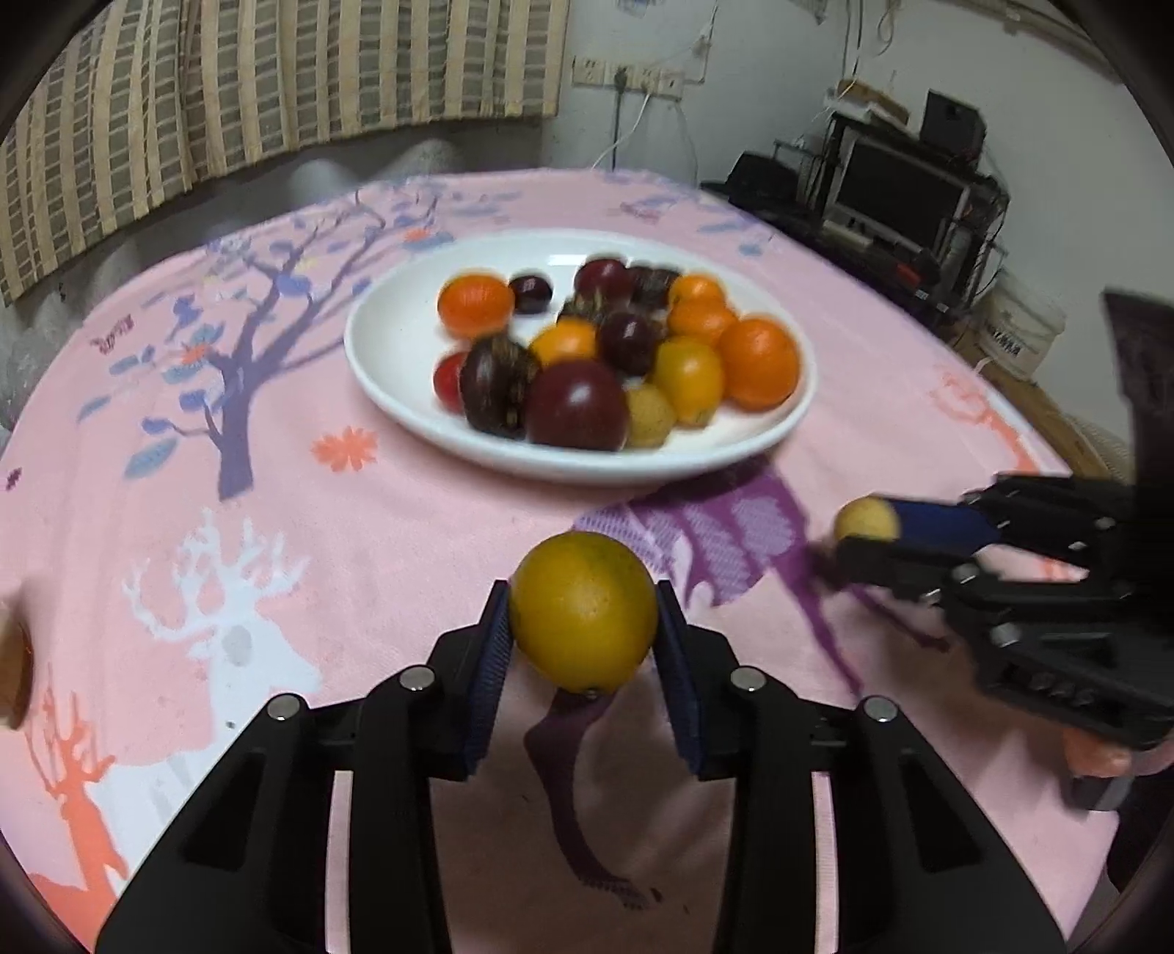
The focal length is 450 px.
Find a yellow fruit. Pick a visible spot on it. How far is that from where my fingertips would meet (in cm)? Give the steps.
Where the fingertips would meet: at (579, 601), depth ≈ 13.1 cm
Yellow fruit: at (580, 591), depth ≈ 9.3 cm
Forward = object depth − fingertip depth = 9.3 − 13.1 = -3.8 cm
Right of the fingertips ≈ 0.0 cm
Down from the fingertips ≈ -1.2 cm
Total distance = √(forward² + right² + down²) = √((-3.8)² + 0.0² + (-1.2)²) = 4.0 cm
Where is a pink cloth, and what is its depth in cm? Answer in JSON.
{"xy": [221, 531], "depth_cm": 14.9}
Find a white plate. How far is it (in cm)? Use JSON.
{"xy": [397, 339], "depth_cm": 22.9}
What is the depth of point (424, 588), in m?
0.148
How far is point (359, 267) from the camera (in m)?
0.318
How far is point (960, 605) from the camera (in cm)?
9.3
